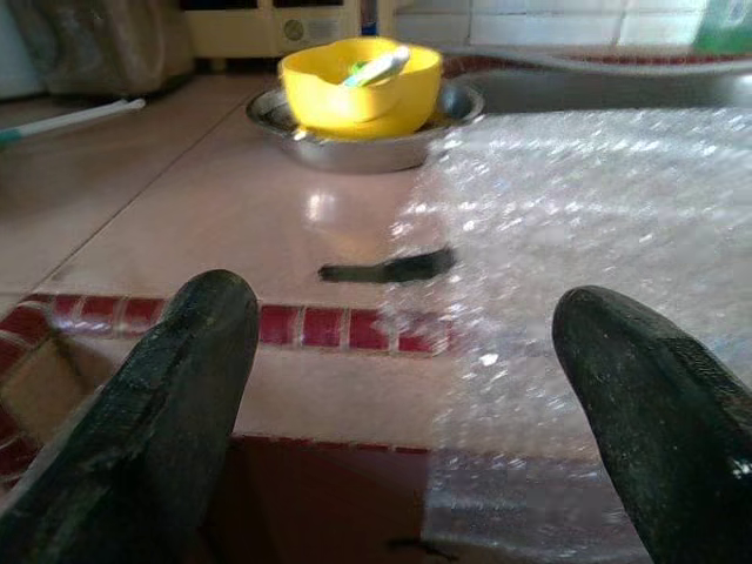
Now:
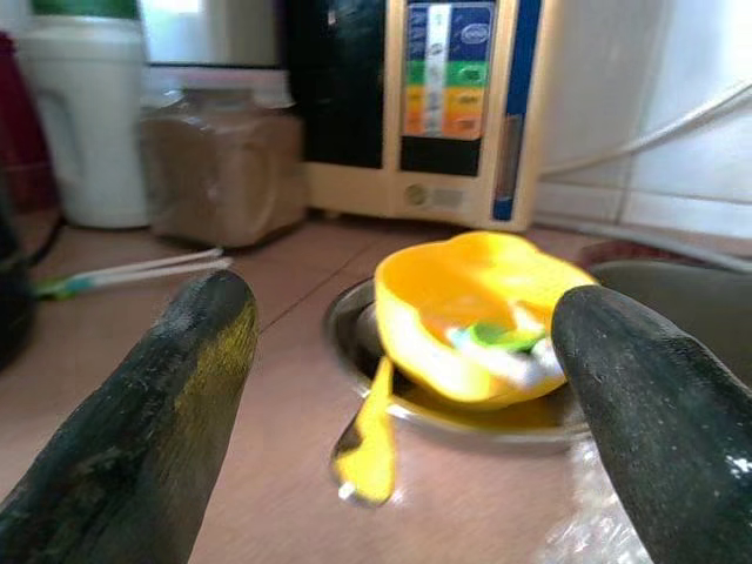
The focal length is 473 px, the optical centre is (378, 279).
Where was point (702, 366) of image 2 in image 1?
on the gripper
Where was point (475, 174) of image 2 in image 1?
[341, 3]
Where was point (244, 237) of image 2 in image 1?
[148, 83]
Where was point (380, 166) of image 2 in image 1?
[256, 6]
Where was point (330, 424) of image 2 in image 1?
[270, 179]
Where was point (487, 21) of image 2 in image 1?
out of view
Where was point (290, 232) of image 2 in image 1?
[185, 82]
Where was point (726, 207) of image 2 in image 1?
[547, 19]
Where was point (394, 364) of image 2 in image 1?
[307, 126]
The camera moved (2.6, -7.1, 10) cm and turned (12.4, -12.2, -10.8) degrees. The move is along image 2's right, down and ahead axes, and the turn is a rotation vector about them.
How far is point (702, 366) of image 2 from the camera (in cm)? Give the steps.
Match in image 1: it moves with the camera, so can't triangulate
Estimated depth ≈ 6.7 cm
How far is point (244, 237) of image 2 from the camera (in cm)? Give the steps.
Match in image 1: (148, 83)
Lens distortion: small
Without the rotation = (148, 83) rotated by (-12.4, 12.2, 10.8) degrees = (298, 178)
Disparity in y = 178 - 237 = -59 px
Pixels from centre = 178 - 279 = -101 px
Depth = (focal length * move down - pixels from centre * move ahead) / disparity = (473 * (-7.1) - (-101) * 10) / (-59) = (-3358.3 - (-1010)) / (-59) = -2348.3 / (-59) = 39.8 cm
